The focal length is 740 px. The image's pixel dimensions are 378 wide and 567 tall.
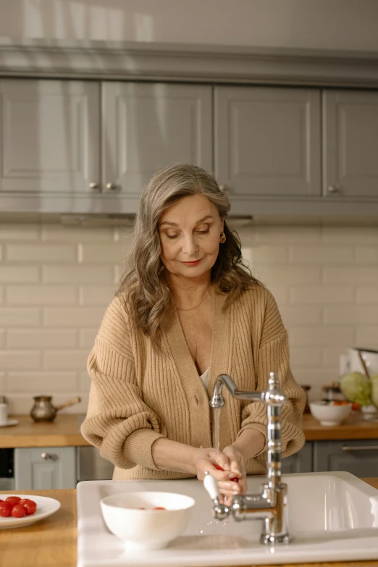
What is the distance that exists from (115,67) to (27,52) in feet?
1.16

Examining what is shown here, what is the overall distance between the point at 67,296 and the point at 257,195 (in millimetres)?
992

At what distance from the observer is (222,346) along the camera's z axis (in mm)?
1969

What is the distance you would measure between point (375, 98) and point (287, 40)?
0.61m

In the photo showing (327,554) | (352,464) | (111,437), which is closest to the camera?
(327,554)

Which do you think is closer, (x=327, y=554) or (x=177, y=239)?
(x=327, y=554)

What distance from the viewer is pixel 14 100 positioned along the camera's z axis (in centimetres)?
302

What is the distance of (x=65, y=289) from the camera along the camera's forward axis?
340cm

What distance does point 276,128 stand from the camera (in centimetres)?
314

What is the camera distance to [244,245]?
351cm

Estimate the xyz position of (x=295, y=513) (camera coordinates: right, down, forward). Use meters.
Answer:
(0.25, 0.54, 1.72)

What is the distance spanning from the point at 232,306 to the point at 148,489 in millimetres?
559

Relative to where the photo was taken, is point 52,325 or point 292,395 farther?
point 52,325

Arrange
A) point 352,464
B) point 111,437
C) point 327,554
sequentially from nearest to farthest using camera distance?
1. point 327,554
2. point 111,437
3. point 352,464

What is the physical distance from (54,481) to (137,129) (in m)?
1.45

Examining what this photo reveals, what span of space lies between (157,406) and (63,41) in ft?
5.57

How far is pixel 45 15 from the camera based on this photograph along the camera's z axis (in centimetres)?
341

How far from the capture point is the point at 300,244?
3.53 m

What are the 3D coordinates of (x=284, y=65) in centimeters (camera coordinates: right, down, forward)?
(40, -91, 307)

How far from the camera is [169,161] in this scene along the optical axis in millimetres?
3074

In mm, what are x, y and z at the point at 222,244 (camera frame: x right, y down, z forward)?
(96, -111, 2092)

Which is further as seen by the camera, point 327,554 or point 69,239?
point 69,239

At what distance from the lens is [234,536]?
1.34 metres
